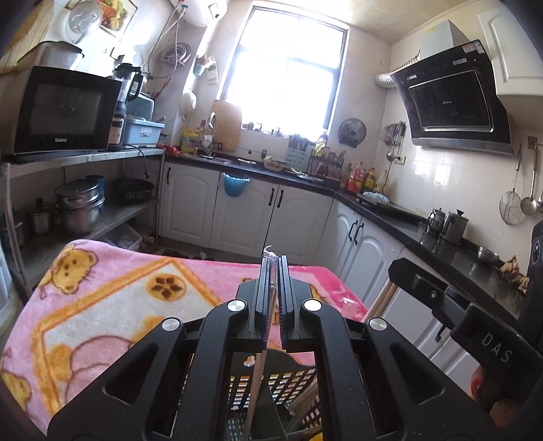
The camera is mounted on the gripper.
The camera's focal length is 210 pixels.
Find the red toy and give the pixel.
I don't see any red toy in this image.
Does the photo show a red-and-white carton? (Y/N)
N
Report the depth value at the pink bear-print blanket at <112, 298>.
Around 0.30 m.
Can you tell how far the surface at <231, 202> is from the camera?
Roughly 1.44 m from the viewpoint.
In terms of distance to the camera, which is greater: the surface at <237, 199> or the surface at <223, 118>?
The farther one is the surface at <223, 118>.
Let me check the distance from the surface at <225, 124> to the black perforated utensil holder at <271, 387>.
The distance is about 1.95 m.
